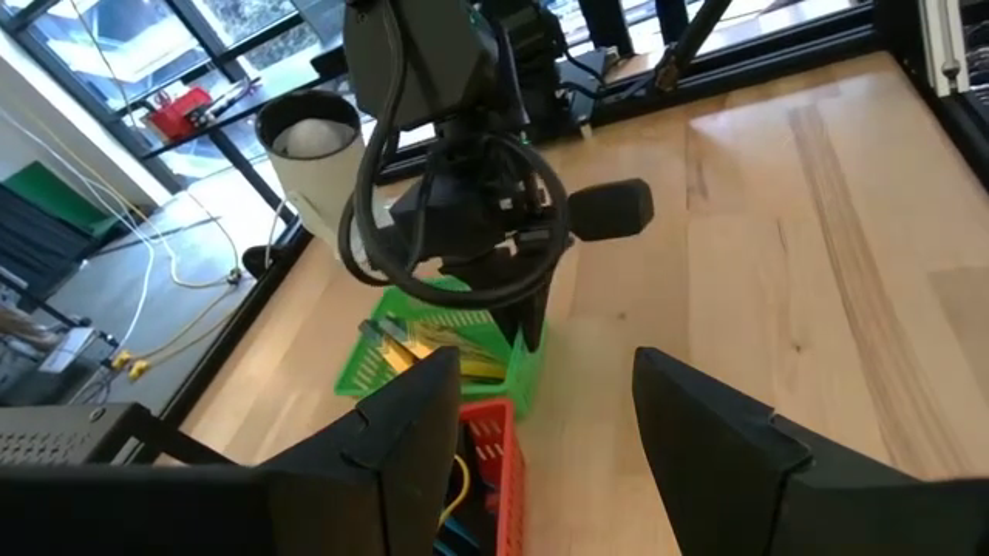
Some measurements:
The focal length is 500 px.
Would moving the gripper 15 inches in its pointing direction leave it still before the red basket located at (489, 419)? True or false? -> False
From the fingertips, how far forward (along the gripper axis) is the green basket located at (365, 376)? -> Close to 245 millimeters.
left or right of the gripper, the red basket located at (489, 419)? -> My answer: left.
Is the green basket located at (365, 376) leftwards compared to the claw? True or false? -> True
